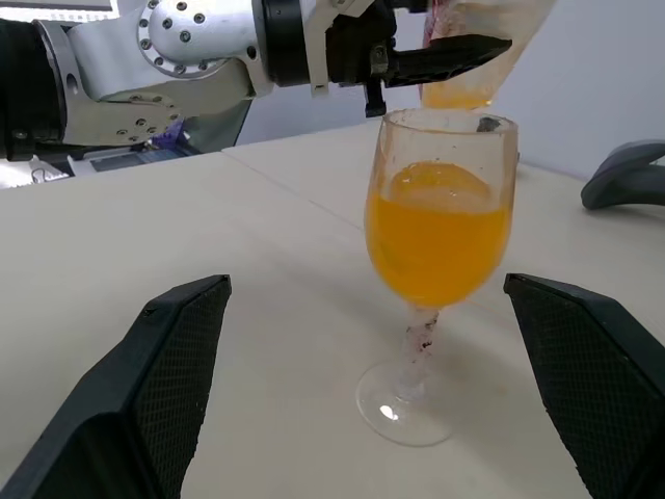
(1) Is pixel (99, 119) nearer than 0.18 m to the camera or not?
A. Yes
B. No
Solution: B. No
(2) Is pixel (142, 110) nearer than 0.3 m to the camera or not?
A. No
B. Yes
Solution: B. Yes
(3) Is pixel (442, 182) nearer than 0.1 m to the camera or not?
A. Yes
B. No
Solution: B. No
(4) Is pixel (635, 357) nearer than 0.1 m to the camera or not?
A. No
B. Yes
Solution: B. Yes
(5) Is pixel (56, 22) nearer than 0.1 m to the camera or not?
A. No
B. Yes
Solution: A. No
(6) Is pixel (214, 261) nearer than 0.9 m to the camera or not?
A. Yes
B. No
Solution: A. Yes
(7) How far away from the viewer does pixel (574, 390) sit?
A. 0.26 m
B. 0.08 m
C. 0.11 m
D. 0.17 m
Solution: B. 0.08 m
